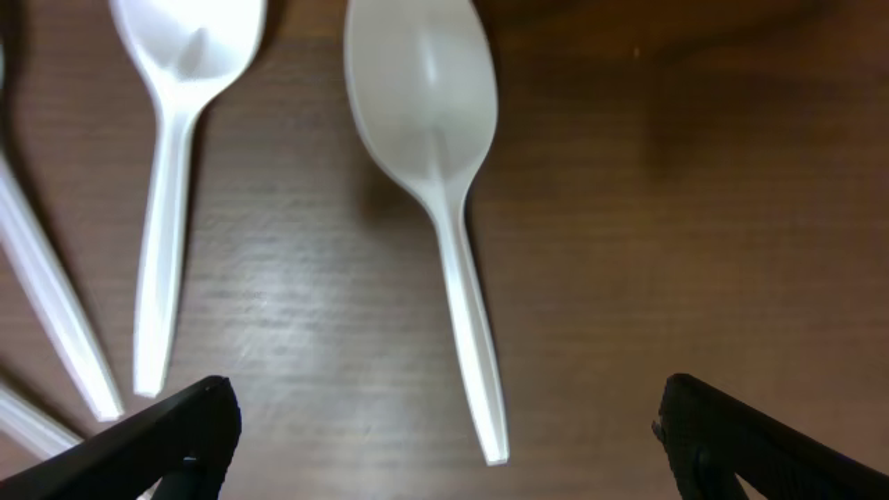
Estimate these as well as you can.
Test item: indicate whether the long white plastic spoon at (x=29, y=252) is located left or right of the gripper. Left
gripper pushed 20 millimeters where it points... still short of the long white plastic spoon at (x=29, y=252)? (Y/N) Y
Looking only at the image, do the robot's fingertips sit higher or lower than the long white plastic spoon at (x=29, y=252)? Lower
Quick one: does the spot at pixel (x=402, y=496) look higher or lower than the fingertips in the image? Lower
